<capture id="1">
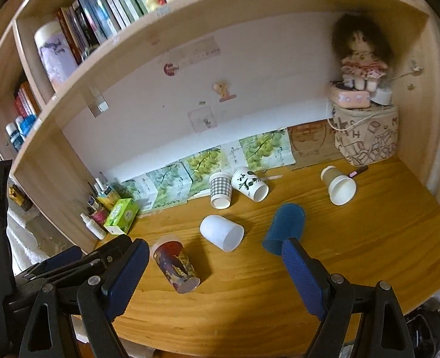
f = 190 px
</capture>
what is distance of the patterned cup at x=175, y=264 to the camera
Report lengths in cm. The depth is 34.1 cm.
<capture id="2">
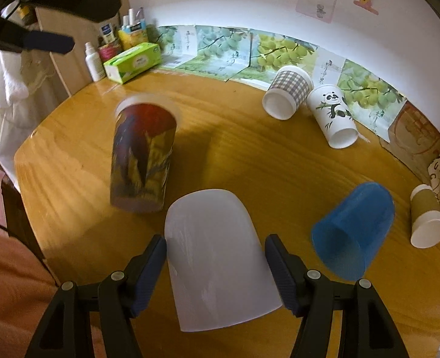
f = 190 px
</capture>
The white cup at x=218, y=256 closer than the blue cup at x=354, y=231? yes
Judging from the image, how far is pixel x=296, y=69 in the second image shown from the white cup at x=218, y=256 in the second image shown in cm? Somewhere around 29.9 cm.
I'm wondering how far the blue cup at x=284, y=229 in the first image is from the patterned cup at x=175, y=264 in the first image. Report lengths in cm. Estimated: 22.4 cm.
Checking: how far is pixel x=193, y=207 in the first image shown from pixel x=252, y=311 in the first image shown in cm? Estimated: 35.8 cm.
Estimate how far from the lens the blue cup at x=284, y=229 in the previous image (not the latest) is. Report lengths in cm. It's 32.2 cm away.
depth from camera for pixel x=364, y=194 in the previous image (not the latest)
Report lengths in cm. About 35.8 cm.
